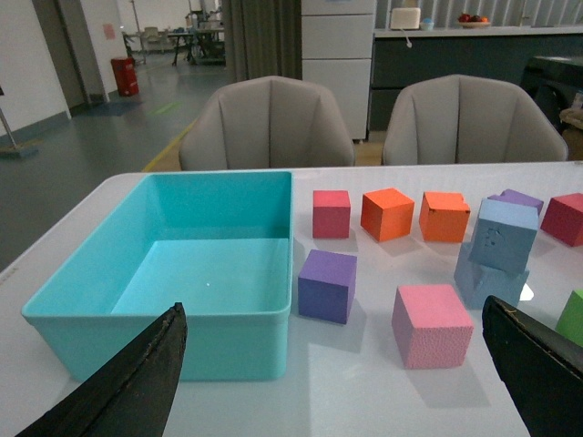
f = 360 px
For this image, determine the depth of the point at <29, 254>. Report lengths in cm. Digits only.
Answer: 58.8
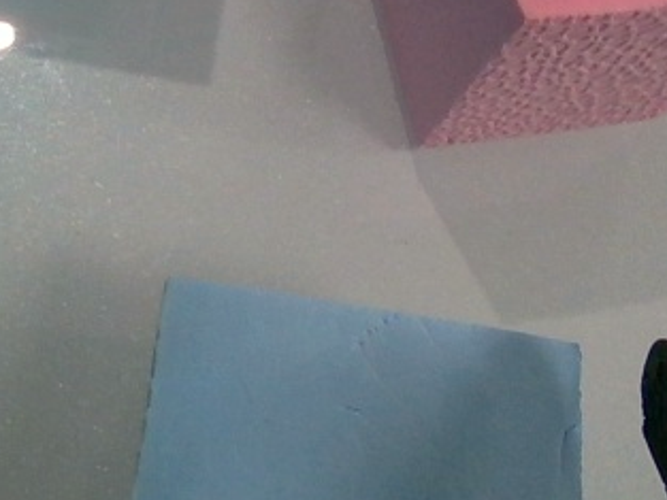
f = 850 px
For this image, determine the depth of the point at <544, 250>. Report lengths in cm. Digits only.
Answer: 20.2
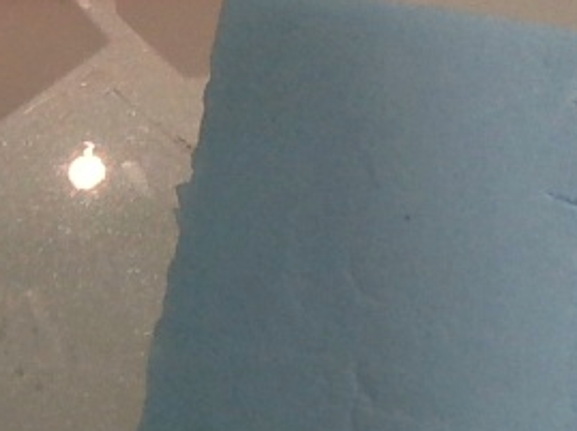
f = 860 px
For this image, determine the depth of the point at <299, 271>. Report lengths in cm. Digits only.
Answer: 6.1
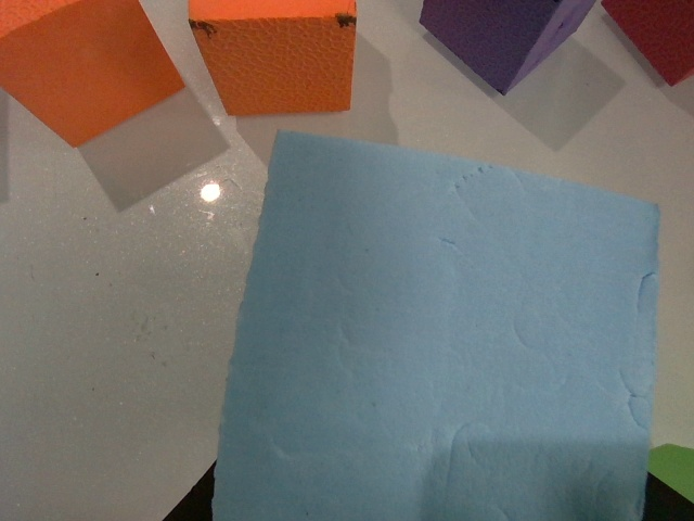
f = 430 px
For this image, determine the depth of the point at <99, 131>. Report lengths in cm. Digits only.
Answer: 20.3
